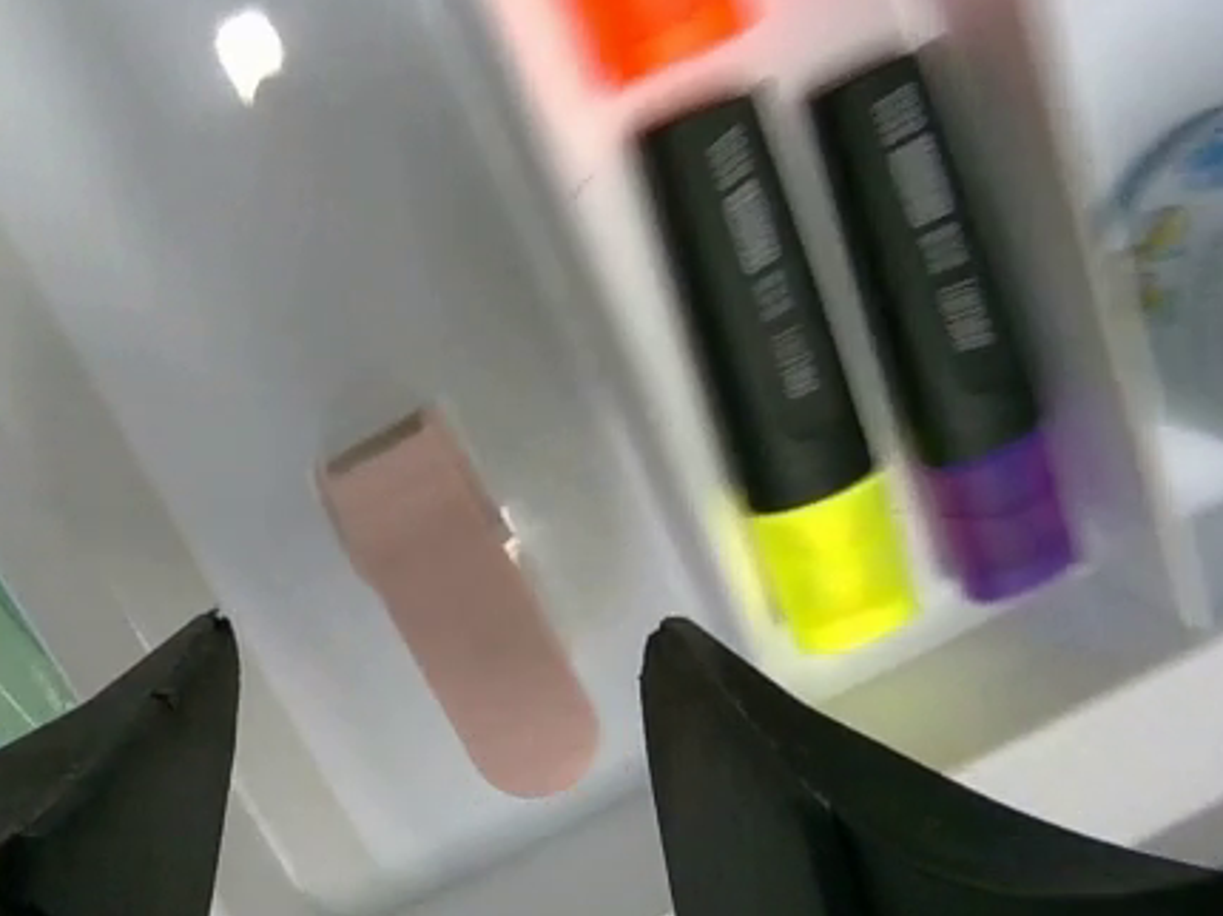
[request] Scanning the image like a line of Arabic text, which would you come to first, the yellow-ended marker at 777,359 or the pale pink stub?
(A) the pale pink stub (B) the yellow-ended marker
[reply] (B) the yellow-ended marker
[request] If a person looks straight into the lens, is the pale pink stub on their left side relative to the purple-ended marker at 945,302?
(A) yes (B) no
[reply] (B) no
